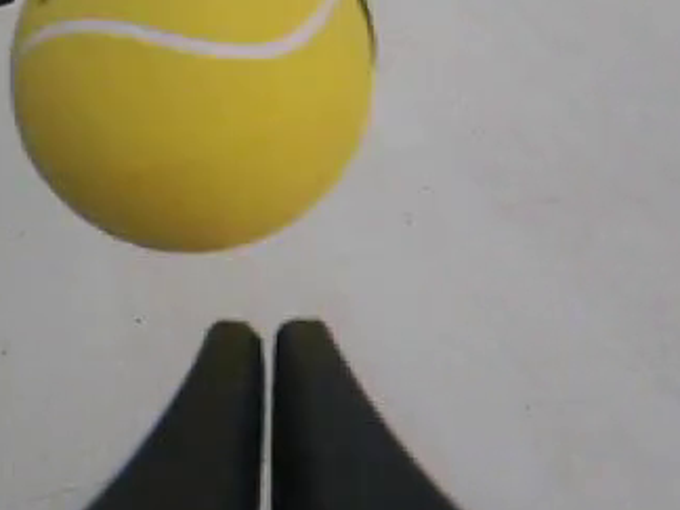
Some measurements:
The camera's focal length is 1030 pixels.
The depth of the spot at pixel (320, 227) is eighteen inches.
Taking depth into account, the spot at pixel (61, 265) and the spot at pixel (135, 357) are three inches apart.
The estimated depth of the spot at pixel (657, 223) from the camera is eighteen inches.
As far as I can tell, the spot at pixel (431, 445) is fifteen inches from the camera.
